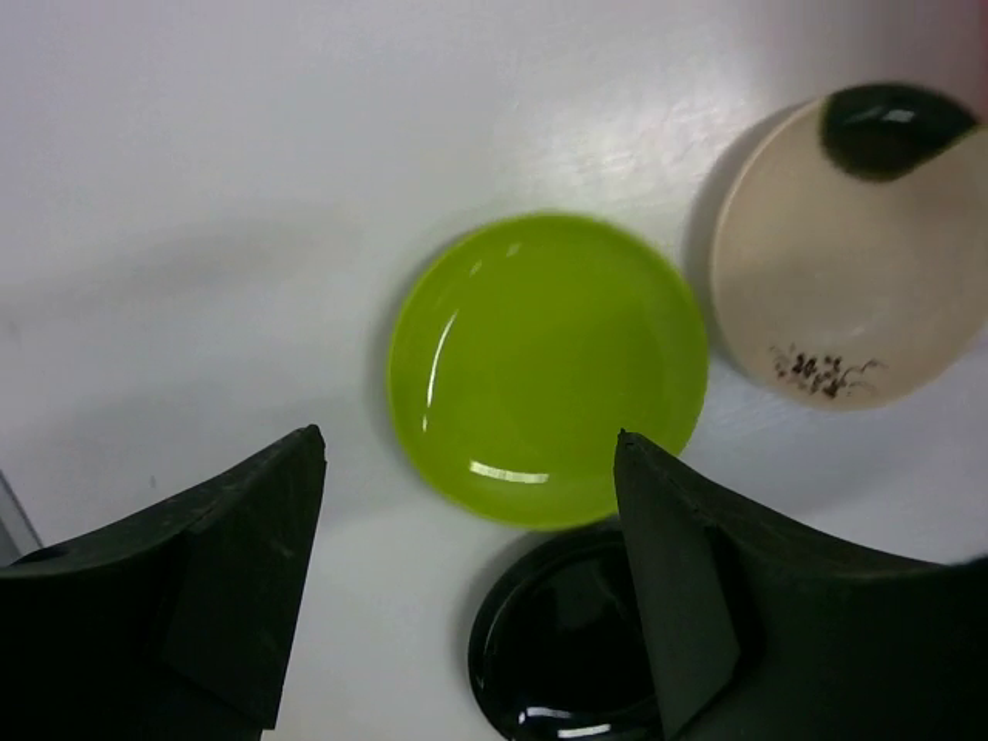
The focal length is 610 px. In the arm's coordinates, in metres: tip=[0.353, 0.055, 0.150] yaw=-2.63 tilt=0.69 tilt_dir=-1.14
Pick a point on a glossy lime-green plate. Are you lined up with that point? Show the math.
Glossy lime-green plate: pixel (550, 335)
Where the gripper would land if lowered vertically: (465, 356)
Gap right in the image ~ 0.040 m
Gap up in the image ~ 0.008 m
Image right, in the arm's axes = (cos(yaw), sin(yaw)) = (cos(-2.63), sin(-2.63)) = (-0.872, -0.490)
Image up, in the arm's axes = (-sin(yaw), cos(yaw)) = (0.490, -0.872)
Move = gap right * image right + gap up * image up = 0.040 * (-0.872, -0.490) + 0.008 * (0.490, -0.872) = (-0.031, -0.027) m
Target = tip + move = (0.353, 0.055) + (-0.031, -0.027) = (0.322, 0.028) m
Distance to move = sqrt((-0.031)**2 + (-0.027)**2) = 0.041 m
Lined up (within 0.02 m)? 0.041 >= 0.02, so no
